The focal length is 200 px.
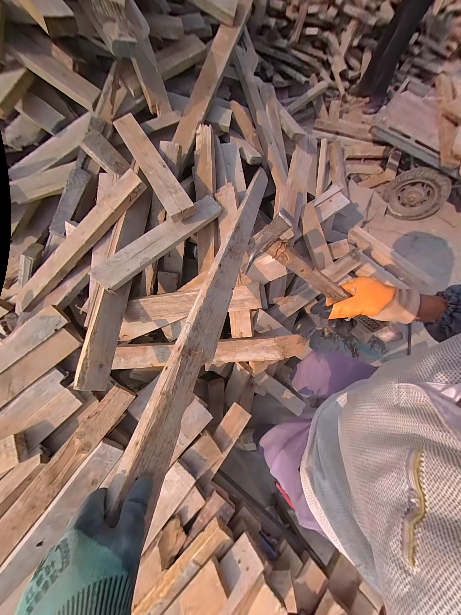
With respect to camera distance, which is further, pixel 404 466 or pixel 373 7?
pixel 373 7

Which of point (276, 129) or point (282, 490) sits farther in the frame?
point (276, 129)

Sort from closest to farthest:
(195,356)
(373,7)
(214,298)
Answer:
(195,356) → (214,298) → (373,7)

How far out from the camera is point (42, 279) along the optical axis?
72.6cm

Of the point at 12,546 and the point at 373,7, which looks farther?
the point at 373,7

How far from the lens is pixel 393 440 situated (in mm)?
216

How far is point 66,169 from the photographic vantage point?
0.73 meters

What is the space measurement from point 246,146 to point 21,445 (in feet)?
4.67

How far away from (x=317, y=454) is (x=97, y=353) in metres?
0.62

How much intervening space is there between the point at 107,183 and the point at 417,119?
6.105ft

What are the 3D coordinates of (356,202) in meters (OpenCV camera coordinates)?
(0.876, -0.730, 1.414)

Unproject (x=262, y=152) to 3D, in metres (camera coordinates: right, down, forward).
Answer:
(0.164, -0.794, 1.036)

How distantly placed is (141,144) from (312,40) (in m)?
1.90

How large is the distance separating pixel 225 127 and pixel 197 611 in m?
1.58

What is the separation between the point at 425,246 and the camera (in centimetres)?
149.7

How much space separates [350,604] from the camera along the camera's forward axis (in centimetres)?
59.0

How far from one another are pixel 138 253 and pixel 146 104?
24.00 inches

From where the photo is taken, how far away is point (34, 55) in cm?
59.8

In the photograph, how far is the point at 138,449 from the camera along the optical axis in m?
0.28

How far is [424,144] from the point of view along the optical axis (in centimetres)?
126.7

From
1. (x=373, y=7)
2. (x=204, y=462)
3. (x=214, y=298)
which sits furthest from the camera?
(x=373, y=7)

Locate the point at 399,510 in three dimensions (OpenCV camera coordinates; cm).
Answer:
(14.5, 17.4, 17.4)

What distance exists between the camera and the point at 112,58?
619 mm
